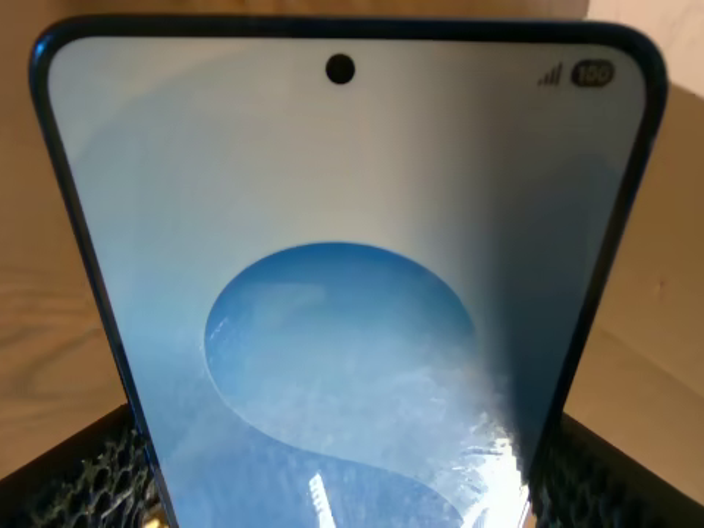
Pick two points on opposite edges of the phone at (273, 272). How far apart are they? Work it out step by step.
Physical size ≈ 7.8 cm
Endpoints: (88, 272), (606, 272)
Size in the image = 606 - 88 = 518 px
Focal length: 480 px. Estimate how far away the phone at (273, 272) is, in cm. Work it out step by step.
Distance = focal length · physical size / size in the image = 480 · 7.8 / 518 = 7.2 cm
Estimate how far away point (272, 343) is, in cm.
7.8
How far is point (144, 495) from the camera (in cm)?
9.0
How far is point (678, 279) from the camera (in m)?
0.780
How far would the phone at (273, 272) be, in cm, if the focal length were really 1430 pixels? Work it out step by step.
Distance = focal length · physical size / size in the image = 1430 · 7.8 / 518 = 21.5 cm
